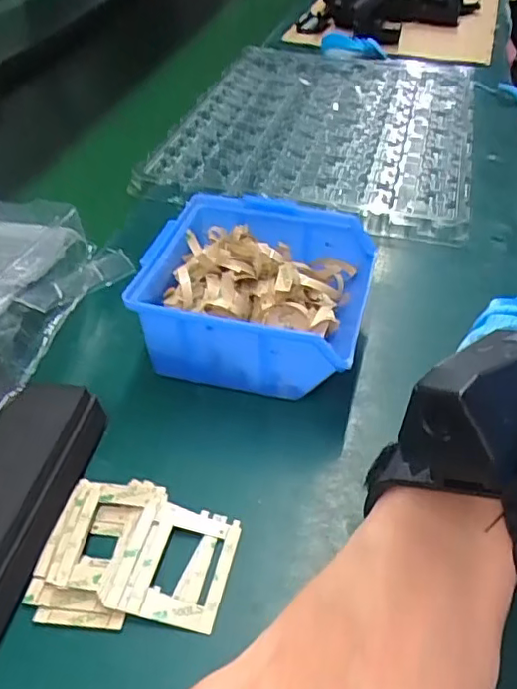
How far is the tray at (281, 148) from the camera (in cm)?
62.0
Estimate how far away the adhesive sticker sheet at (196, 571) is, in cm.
27.7
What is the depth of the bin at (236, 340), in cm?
37.7
